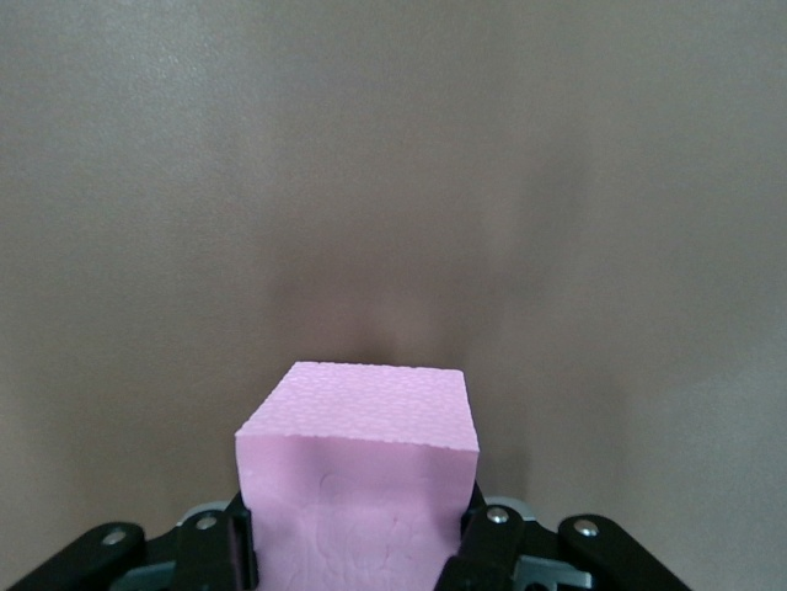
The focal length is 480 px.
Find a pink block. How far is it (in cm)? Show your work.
Location: (359, 454)
Opposite edges: (240, 476), (474, 476)
Size in the image = 474 - 240 = 234 px
Actual size ≈ 5.7 cm
Distance = focal length × actual size / size in the image = 480 × 5.7 / 234 = 11.7 cm
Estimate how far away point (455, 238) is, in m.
0.173
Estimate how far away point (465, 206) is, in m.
0.171
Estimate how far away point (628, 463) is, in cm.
20.7
